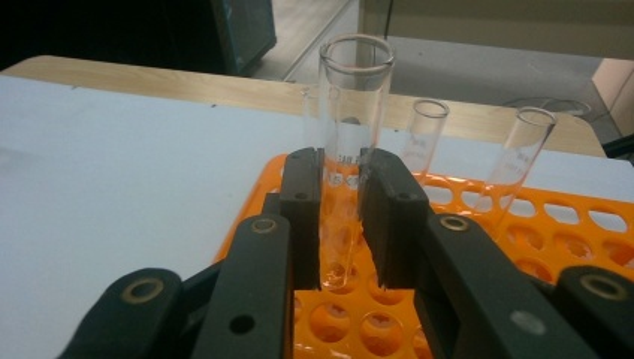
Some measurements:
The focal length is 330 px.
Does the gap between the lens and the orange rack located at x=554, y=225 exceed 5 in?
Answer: yes
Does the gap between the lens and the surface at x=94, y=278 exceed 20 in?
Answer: no
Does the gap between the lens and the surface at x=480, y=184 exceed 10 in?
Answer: no
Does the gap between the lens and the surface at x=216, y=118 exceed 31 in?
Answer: no
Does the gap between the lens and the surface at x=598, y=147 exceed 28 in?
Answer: no
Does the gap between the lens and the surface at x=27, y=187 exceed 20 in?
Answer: no
